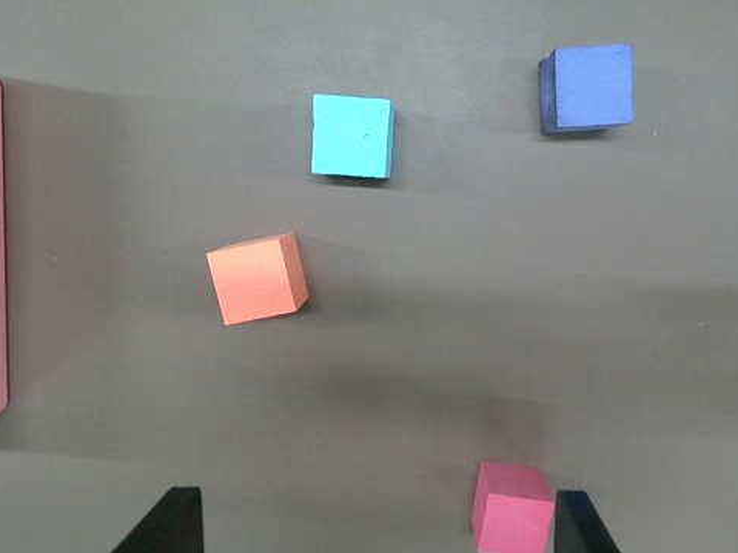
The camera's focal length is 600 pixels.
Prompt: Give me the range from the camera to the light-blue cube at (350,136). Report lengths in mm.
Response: That's 456 millimeters.

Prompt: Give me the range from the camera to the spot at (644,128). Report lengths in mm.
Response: That's 497 millimeters.

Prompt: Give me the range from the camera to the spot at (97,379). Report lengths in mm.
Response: That's 571 millimeters.

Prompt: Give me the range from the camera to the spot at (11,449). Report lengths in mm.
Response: That's 589 millimeters.

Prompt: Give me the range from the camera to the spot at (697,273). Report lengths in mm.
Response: That's 516 millimeters.

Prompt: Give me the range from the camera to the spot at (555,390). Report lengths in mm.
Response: That's 544 millimeters.

